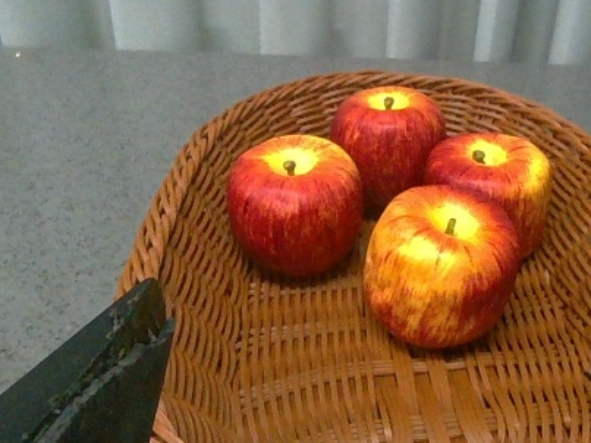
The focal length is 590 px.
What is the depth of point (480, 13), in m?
0.643
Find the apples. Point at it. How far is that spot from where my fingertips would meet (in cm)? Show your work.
Where the fingertips would meet: at (398, 287), depth ≈ 10.2 cm
Apples: at (443, 263), depth ≈ 24.2 cm
Ahead = object depth − fingertip depth = 24.2 − 10.2 = 14.0 cm
Right of the fingertips ≈ 3.1 cm
Down from the fingertips ≈ 1.9 cm
Distance = √(ahead² + right² + down²) = √(14.0² + 3.1² + 1.9²) = 14.5 cm
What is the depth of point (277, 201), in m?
0.277
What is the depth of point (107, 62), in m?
0.624
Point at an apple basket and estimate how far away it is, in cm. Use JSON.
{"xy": [320, 421], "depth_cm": 23.8}
